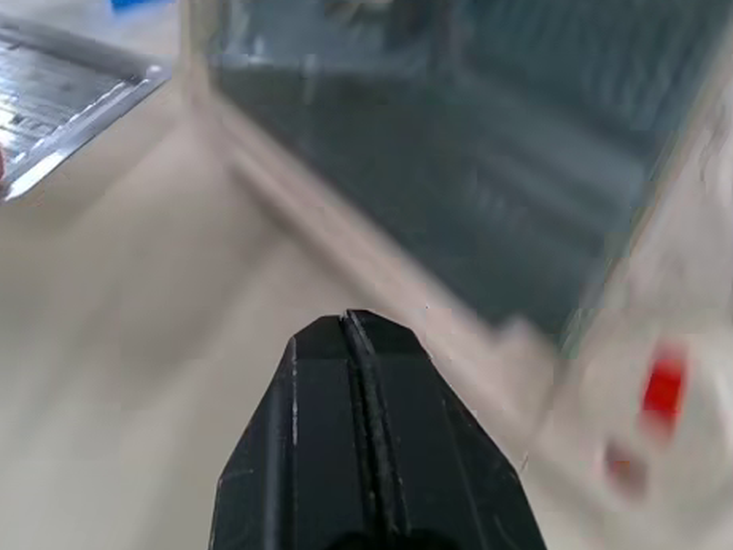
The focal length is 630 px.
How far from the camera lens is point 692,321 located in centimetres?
16.2

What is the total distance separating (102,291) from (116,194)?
0.078 m

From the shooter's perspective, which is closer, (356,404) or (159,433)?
(356,404)

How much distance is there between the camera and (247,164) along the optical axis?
1.015 feet

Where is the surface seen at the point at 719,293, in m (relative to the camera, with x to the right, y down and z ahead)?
(0.084, 0.004, 0.156)

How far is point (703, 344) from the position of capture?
0.160 m

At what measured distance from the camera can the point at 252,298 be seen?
284 millimetres

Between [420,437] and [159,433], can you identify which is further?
[159,433]

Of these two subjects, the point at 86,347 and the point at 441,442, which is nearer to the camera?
the point at 441,442

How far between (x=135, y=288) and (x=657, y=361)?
21.1 centimetres

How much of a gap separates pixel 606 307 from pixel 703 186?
1.65 inches

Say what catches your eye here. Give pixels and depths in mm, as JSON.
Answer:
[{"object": "red-marked knob", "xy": [665, 395], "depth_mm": 169}]

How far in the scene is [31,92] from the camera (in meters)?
0.339

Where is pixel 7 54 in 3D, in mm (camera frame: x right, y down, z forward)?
(-225, -138, 374)

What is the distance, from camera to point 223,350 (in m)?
0.254

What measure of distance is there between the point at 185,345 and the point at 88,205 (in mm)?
116

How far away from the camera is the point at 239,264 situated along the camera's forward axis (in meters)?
0.302

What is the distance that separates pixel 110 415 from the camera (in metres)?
0.221
